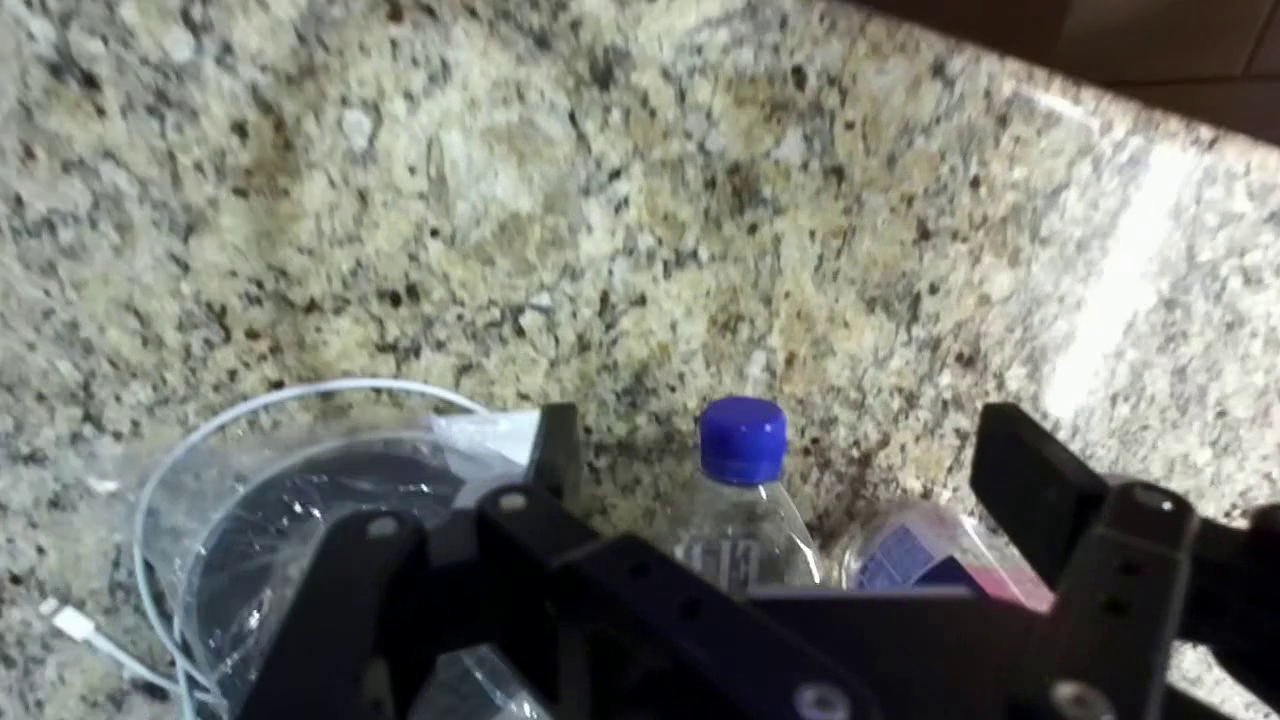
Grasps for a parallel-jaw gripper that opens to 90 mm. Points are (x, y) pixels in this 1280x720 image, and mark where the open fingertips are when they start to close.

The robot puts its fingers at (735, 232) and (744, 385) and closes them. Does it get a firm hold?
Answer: No

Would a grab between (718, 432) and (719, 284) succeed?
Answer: No

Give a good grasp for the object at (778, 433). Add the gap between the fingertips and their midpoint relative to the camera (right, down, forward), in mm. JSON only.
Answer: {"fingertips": [[663, 464], [795, 382]], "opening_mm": 58, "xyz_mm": [31, 23, 274]}

